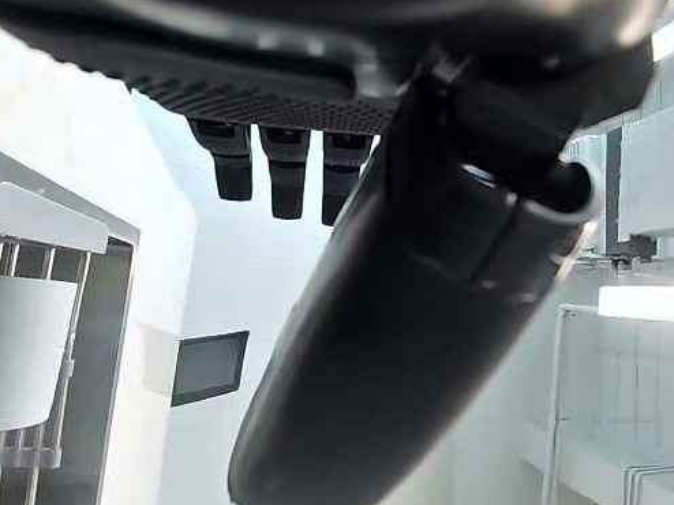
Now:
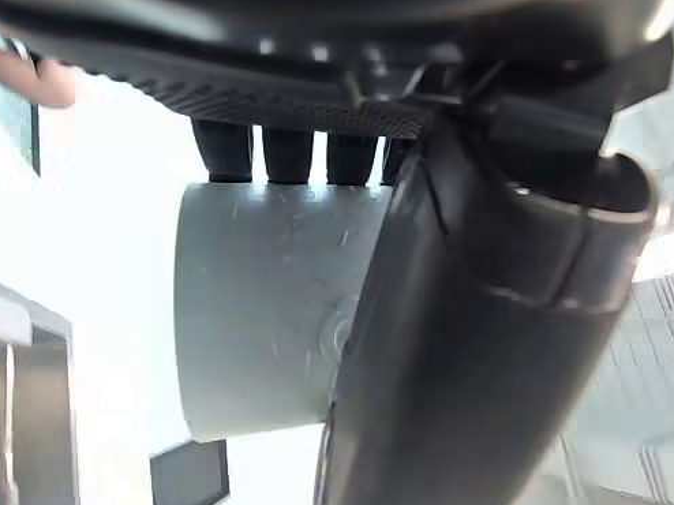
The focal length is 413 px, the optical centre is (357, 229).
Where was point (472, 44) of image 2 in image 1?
on the gripper
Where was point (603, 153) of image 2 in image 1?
on the gripper
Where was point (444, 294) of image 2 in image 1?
on the gripper
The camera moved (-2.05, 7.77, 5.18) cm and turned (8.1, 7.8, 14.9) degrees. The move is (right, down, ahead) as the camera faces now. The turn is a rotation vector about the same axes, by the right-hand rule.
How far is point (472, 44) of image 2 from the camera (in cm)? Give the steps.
In image 1: it moves with the camera, so can't triangulate
Estimated depth ≈ 5.0 cm
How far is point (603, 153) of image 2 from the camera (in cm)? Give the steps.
In image 1: it moves with the camera, so can't triangulate
Estimated depth ≈ 5.9 cm
